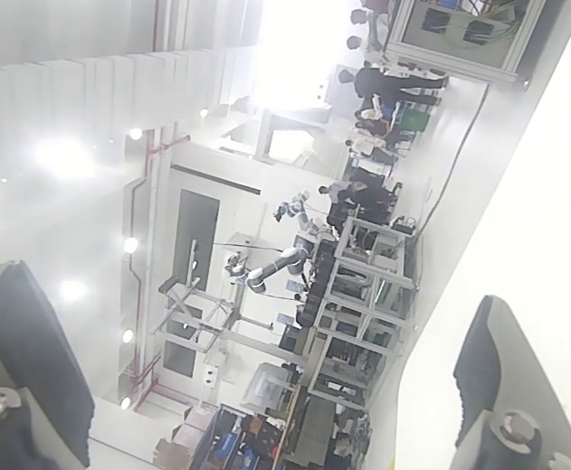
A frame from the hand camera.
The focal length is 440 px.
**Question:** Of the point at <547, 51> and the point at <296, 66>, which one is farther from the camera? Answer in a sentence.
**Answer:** The point at <296, 66> is farther.

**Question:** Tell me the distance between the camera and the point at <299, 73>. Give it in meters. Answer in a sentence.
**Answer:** The point at <299, 73> sits about 5.90 m away.

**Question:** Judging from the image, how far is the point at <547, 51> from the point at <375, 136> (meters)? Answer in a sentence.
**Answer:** The distance is about 2.98 m.

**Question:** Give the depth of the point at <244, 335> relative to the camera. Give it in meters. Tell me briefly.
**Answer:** Roughly 5.46 m.

